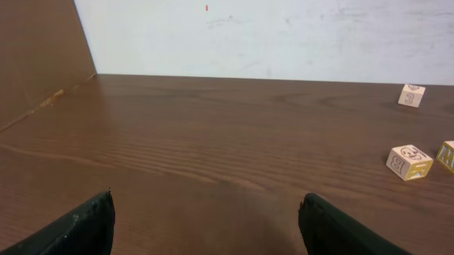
How far do I need to slide sideways to line up with the yellow-faced cube located at <409, 162>? Answer: 24.0 cm right
Along the tool's pointing axis, how far past the tip is the yellow-faced cube located at <409, 162>? Answer: 17.3 cm
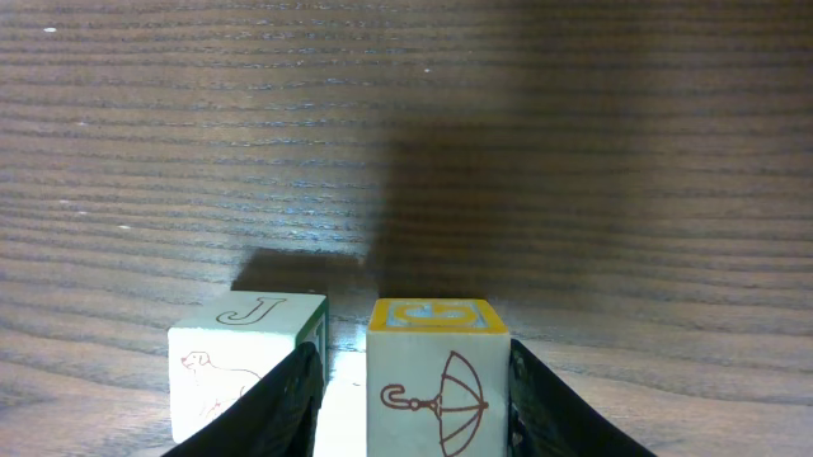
How far do I need to slide sideways to line up with the umbrella block located at <438, 340>? Answer: 0.8 cm right
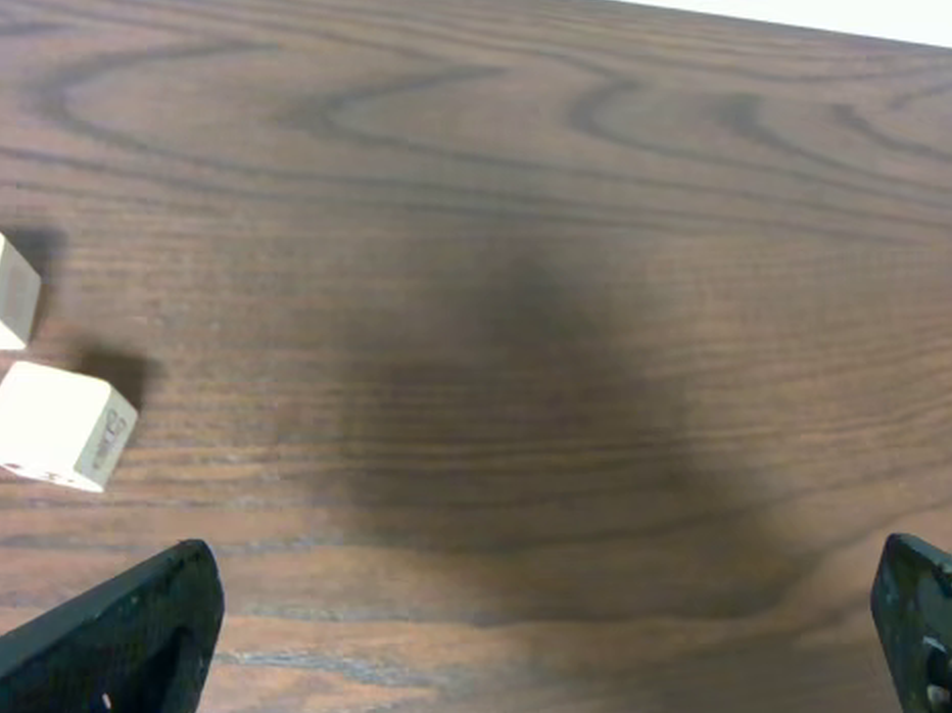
How far do I need to slide sideways to line up with the white block located at <56, 425>? Answer: 14.9 cm left
